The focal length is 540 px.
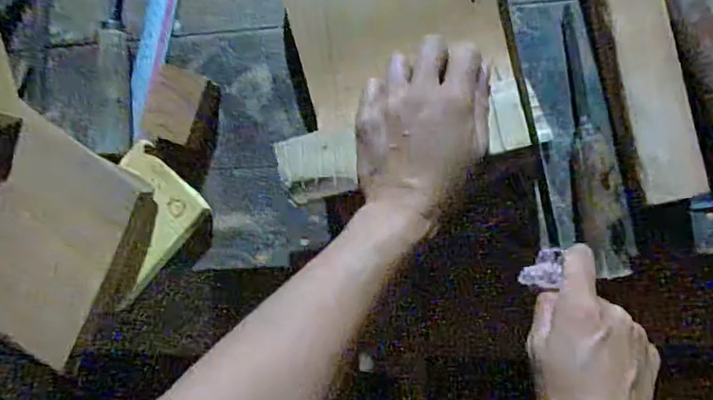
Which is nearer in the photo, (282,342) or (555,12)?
(282,342)

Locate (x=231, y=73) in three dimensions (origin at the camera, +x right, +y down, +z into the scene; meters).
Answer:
(-0.114, -0.115, 0.486)

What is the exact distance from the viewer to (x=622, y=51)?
0.41 metres

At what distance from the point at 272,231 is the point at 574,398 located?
0.904 ft

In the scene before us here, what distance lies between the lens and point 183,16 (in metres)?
0.49

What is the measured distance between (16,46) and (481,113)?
0.43 metres

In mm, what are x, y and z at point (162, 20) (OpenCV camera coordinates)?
(-178, -165, 491)

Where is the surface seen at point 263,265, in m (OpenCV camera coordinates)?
(-0.084, 0.059, 0.483)

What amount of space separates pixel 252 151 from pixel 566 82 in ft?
0.90

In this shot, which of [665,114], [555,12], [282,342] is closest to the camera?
[282,342]

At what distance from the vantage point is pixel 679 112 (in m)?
0.40

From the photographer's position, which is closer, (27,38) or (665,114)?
(665,114)

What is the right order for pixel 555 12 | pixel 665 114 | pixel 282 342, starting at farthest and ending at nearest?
1. pixel 555 12
2. pixel 665 114
3. pixel 282 342

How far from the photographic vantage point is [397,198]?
0.35 metres

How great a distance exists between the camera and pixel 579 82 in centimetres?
44.8

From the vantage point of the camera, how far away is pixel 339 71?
43.9cm

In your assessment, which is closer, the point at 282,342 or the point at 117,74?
the point at 282,342

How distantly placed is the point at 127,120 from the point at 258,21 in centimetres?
15.0

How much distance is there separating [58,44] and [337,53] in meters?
0.27

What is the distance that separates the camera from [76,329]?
439mm

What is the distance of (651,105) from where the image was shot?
0.41m

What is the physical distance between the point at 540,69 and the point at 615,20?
0.07 meters

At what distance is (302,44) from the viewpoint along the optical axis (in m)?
0.44
